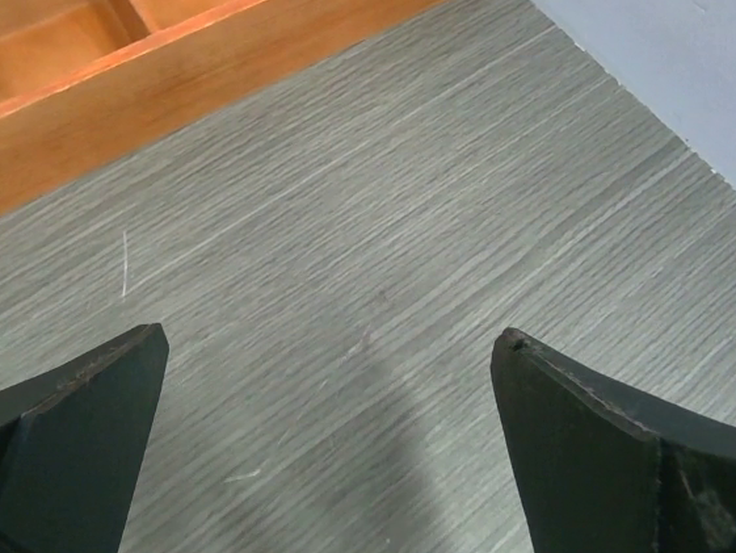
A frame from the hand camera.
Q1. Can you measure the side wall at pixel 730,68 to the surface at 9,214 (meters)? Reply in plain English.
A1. From the side wall at pixel 730,68 to the surface at 9,214 it is 0.31 meters.

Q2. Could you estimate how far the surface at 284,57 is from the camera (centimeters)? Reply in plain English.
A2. Along the camera's viewing axis, the surface at 284,57 is 25 centimeters out.

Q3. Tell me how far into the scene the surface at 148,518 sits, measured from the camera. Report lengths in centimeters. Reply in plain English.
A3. Along the camera's viewing axis, the surface at 148,518 is 19 centimeters out.

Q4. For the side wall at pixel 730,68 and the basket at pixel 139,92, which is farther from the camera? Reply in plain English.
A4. Depth comparison of the side wall at pixel 730,68 and the basket at pixel 139,92: the farther is the side wall.

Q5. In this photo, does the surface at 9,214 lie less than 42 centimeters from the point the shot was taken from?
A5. yes

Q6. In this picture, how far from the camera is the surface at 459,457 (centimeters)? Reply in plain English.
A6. The surface at 459,457 has a depth from the camera of 21 centimeters.

